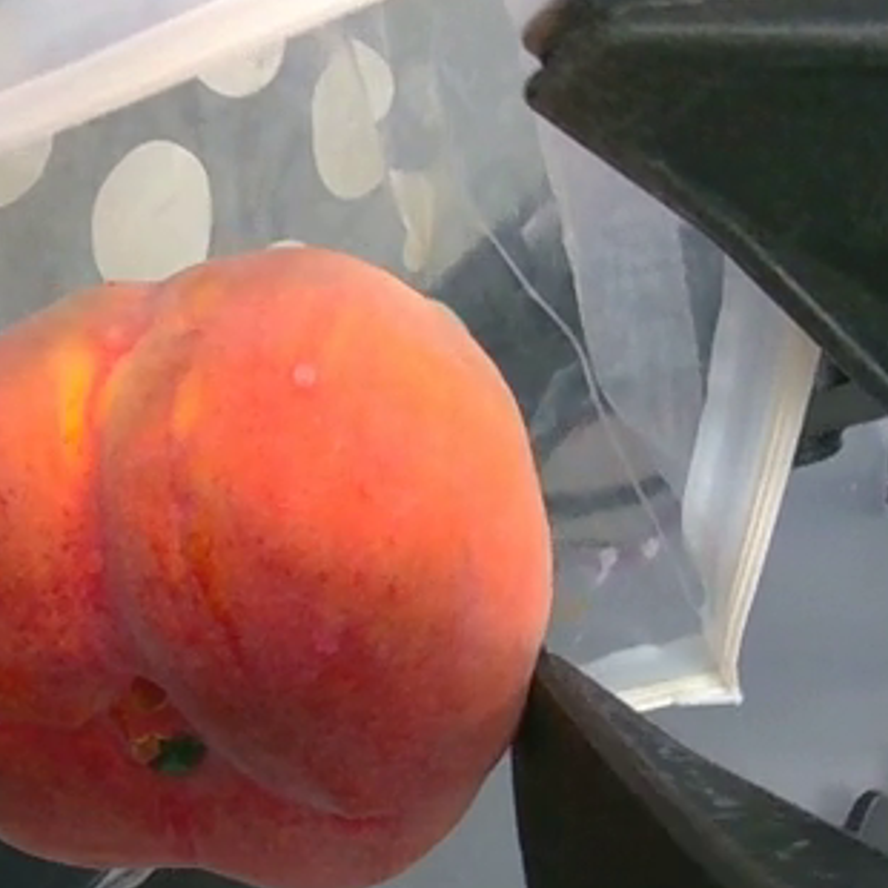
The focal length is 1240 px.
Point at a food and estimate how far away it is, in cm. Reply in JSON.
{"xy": [210, 554], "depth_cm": 11.1}
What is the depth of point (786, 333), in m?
0.156
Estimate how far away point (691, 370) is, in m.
0.171
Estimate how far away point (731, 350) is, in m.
0.164
